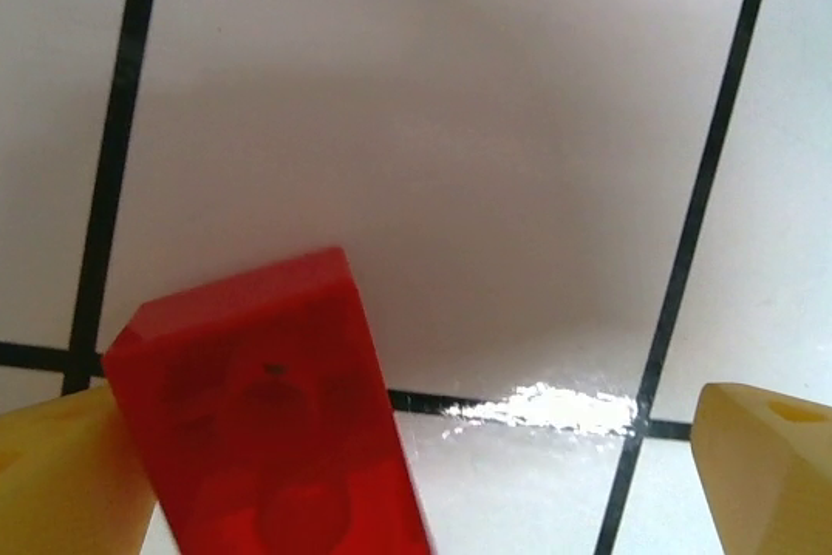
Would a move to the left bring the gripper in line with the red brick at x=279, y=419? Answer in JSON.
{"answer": true}

